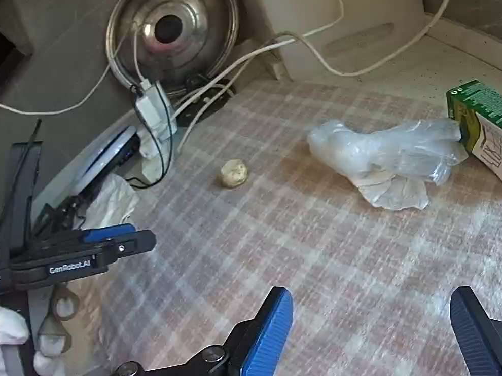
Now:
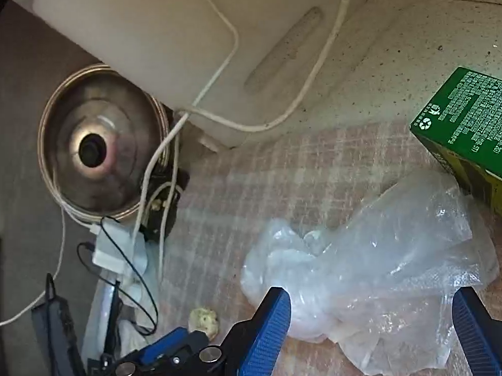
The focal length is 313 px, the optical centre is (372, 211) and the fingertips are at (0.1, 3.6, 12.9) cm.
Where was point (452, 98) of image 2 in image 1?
[468, 88]
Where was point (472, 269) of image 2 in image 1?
[455, 154]
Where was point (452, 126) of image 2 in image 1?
[465, 96]
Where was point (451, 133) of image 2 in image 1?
[464, 98]
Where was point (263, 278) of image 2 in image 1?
[330, 136]
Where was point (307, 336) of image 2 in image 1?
[346, 173]
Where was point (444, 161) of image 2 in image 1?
[453, 115]
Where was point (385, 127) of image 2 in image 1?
[417, 103]
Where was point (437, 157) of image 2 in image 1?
[450, 113]
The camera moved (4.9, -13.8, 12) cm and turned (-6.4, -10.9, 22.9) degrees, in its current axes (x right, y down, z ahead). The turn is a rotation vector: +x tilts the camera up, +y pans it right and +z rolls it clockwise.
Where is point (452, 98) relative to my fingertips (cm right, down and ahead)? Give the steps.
Same point in image 1: (468, 88)
Lens distortion: too large to triangulate
Depth by eye ≈ 12.5 cm
Right of the camera ≈ 3.4 cm
Down from the camera ≈ -4.8 cm
From the fingertips = (right, down, depth) - fingertips = (3.4, -4.8, 12.5) - (0.1, 3.6, 12.9) = (3.3, -8.4, -0.4) cm
Between the fingers? no
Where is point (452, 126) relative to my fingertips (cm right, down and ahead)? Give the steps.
Same point in image 1: (465, 96)
Lens distortion: too large to triangulate
Depth by eye ≈ 12.1 cm
Right of the camera ≈ 3.2 cm
Down from the camera ≈ -3.4 cm
From the fingertips = (right, down, depth) - fingertips = (3.2, -3.4, 12.1) - (0.1, 3.6, 12.9) = (3.1, -7.0, -0.8) cm
Between the fingers? no
